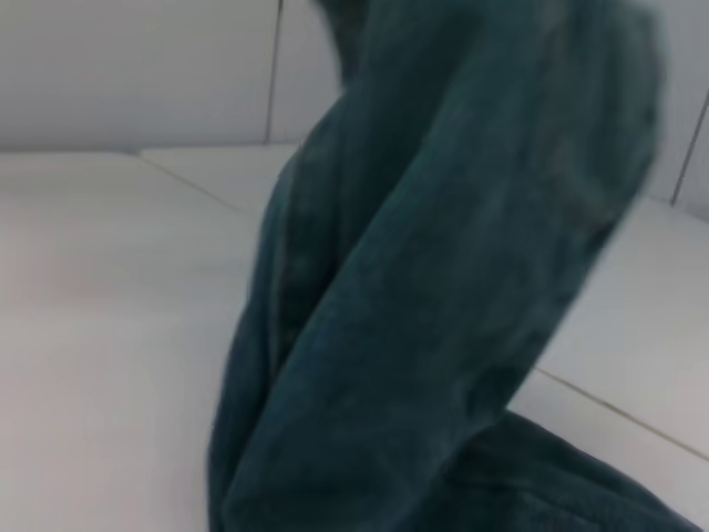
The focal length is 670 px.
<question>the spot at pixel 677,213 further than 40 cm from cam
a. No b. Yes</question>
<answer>b.</answer>
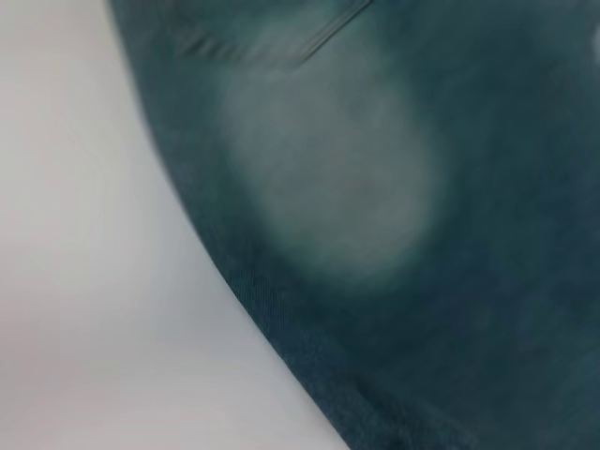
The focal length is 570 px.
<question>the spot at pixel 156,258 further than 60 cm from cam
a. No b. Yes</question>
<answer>a.</answer>
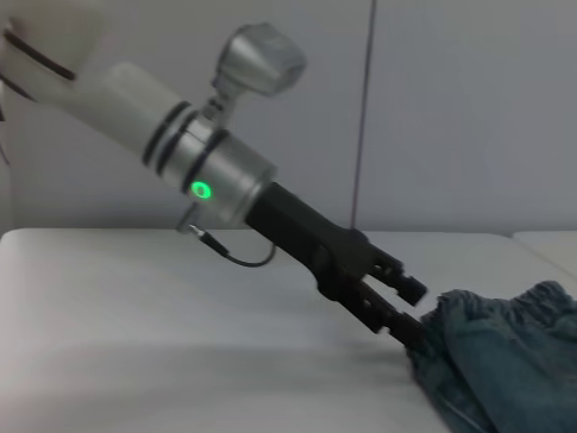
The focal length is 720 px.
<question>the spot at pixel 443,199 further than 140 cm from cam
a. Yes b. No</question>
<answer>b.</answer>
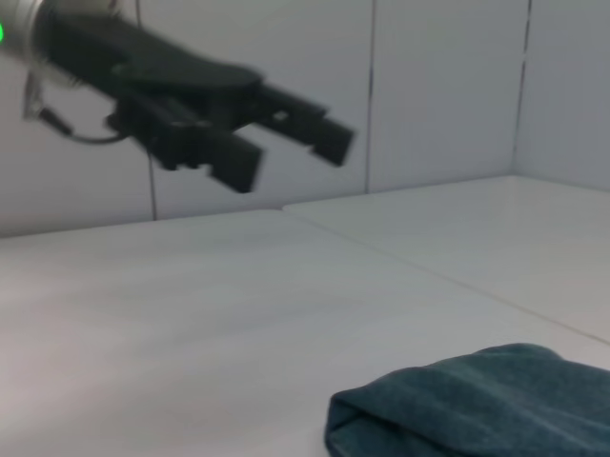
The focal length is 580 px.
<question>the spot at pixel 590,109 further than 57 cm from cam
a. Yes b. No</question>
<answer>a.</answer>
